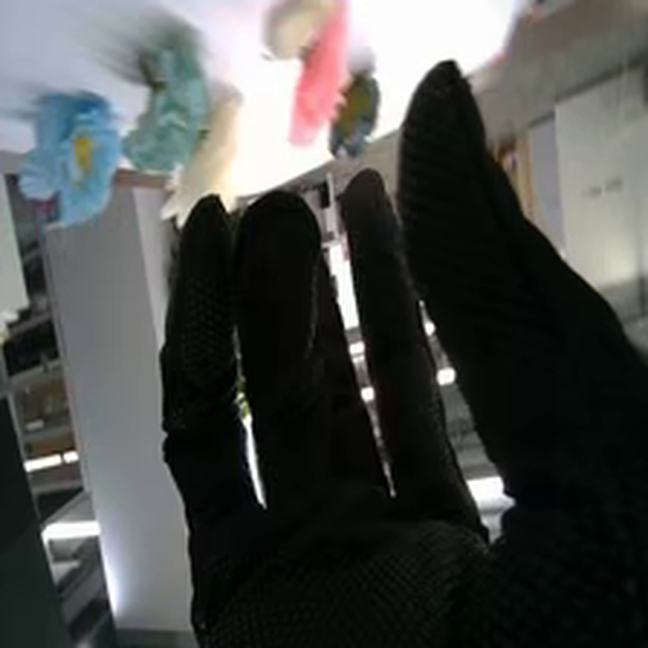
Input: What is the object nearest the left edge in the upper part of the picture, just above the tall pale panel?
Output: A light blue flower with a yellow centre
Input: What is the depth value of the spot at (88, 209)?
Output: approximately 20.8 centimeters
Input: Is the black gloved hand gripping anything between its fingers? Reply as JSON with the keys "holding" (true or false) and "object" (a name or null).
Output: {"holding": false, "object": null}
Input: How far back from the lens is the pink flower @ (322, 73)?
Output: approximately 18.3 centimeters
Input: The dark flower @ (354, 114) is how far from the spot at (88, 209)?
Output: approximately 19.1 centimeters
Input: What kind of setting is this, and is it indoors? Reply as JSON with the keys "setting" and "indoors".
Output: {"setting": "room with shelves and cabinets", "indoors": true}
